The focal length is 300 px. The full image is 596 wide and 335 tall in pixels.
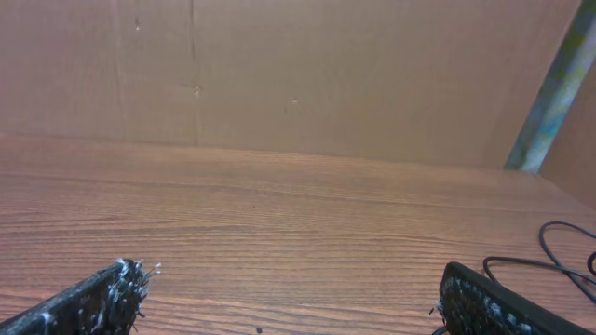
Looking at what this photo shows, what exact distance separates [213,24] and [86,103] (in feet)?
0.995

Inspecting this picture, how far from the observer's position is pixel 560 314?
31.9 centimetres

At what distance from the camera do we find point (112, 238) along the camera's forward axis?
0.364 meters

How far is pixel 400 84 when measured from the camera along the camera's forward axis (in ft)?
1.914

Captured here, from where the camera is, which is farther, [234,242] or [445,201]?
[445,201]

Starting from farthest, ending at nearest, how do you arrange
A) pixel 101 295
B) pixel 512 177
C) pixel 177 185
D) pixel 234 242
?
pixel 512 177 → pixel 177 185 → pixel 234 242 → pixel 101 295

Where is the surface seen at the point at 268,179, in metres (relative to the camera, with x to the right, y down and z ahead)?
(-0.046, 0.023, 0.528)

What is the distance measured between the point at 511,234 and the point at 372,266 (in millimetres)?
242

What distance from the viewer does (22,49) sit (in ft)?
1.807

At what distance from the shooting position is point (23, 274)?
1.008 ft

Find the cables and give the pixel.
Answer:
[535,262]

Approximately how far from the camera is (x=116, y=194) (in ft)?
1.468

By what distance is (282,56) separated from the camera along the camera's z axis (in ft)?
1.838

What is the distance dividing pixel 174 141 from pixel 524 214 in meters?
0.658

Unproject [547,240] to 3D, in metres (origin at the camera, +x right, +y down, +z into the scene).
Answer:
(0.367, 0.109, 0.436)

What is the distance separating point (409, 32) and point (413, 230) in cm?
35.5

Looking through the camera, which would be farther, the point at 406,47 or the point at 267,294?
the point at 406,47

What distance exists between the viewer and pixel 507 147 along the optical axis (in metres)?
0.641
